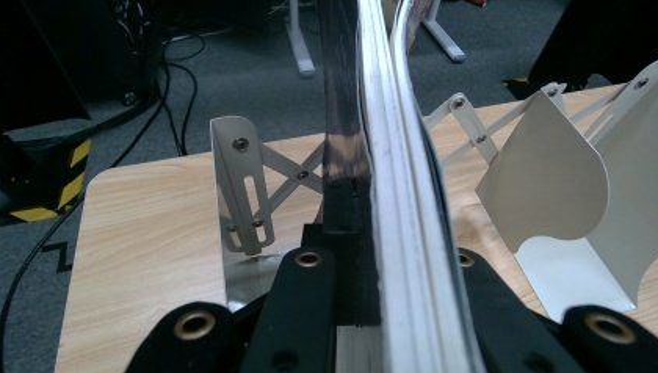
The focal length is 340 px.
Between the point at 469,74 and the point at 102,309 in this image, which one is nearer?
the point at 102,309

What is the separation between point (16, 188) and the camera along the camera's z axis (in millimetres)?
1030

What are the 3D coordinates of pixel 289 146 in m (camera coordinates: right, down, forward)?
(-0.048, -0.048, 0.405)

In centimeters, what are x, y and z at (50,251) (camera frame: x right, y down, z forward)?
(-78.1, 18.3, 94.5)

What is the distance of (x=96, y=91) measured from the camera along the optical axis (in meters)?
1.240

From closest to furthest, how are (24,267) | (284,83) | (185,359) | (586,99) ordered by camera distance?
(185,359) < (586,99) < (24,267) < (284,83)

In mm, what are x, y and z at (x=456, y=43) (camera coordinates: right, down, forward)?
(671, -753, 1771)

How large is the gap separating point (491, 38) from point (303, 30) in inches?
39.86

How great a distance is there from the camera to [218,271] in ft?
1.021

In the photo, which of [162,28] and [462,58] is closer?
[162,28]

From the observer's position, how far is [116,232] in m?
0.329

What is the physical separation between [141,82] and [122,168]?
1.076 meters

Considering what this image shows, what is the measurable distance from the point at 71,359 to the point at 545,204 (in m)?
0.389

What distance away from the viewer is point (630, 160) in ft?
0.968

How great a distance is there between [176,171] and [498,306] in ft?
1.228

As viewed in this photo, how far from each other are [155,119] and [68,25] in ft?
1.222

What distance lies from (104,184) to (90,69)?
1081mm

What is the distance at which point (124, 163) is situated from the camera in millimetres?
1142

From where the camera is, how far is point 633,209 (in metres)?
0.299

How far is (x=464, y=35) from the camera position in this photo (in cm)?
182.5

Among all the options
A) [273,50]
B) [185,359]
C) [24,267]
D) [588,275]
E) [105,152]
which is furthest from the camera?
[273,50]

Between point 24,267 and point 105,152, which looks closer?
point 24,267

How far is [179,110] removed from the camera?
51.68 inches
